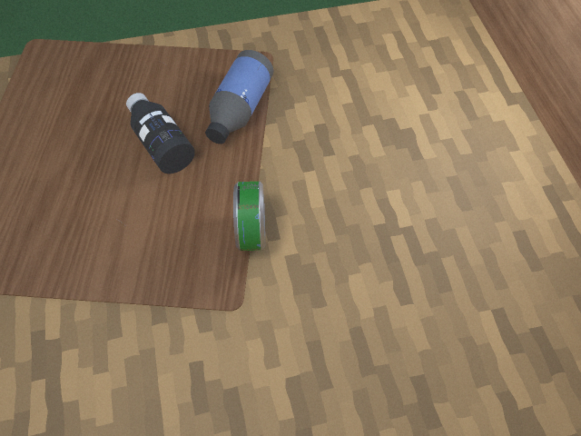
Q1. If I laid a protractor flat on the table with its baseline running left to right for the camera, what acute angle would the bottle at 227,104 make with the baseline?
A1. 69°

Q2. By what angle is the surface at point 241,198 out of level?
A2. 1°

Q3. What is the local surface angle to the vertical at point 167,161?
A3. 0°

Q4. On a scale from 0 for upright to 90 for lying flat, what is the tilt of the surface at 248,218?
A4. 55°

